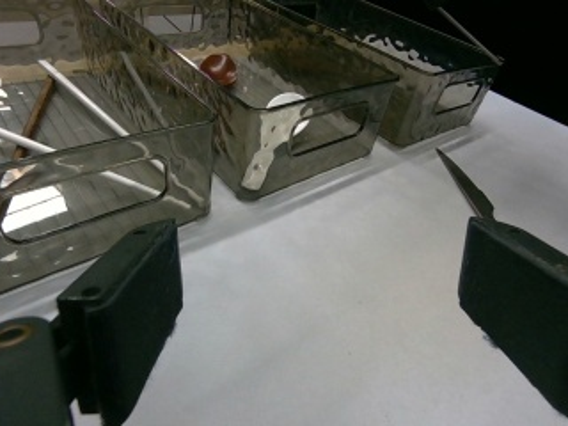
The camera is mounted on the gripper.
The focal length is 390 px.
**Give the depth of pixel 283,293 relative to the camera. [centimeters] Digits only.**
23.1

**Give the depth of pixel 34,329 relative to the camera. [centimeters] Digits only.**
6.1

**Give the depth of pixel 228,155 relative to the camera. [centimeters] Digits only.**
27.8

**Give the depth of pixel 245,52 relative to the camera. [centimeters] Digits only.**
49.3

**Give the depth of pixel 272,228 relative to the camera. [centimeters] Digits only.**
27.2

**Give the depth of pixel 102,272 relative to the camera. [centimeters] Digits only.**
7.1

